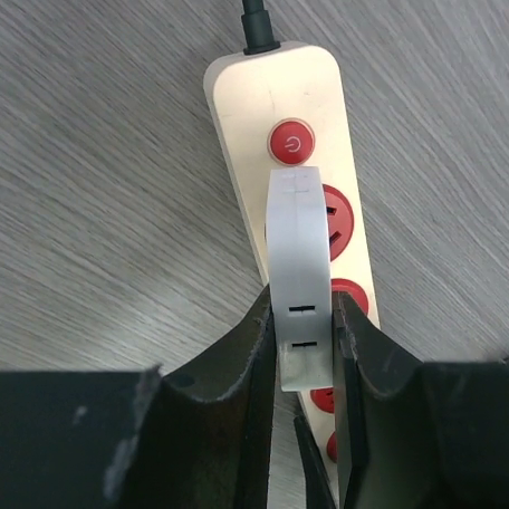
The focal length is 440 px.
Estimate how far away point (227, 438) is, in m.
0.06
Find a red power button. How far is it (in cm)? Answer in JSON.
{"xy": [290, 137], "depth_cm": 16.2}
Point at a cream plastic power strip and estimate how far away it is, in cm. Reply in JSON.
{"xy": [276, 102], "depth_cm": 15.8}
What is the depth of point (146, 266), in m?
0.20
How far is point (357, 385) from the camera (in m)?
0.09
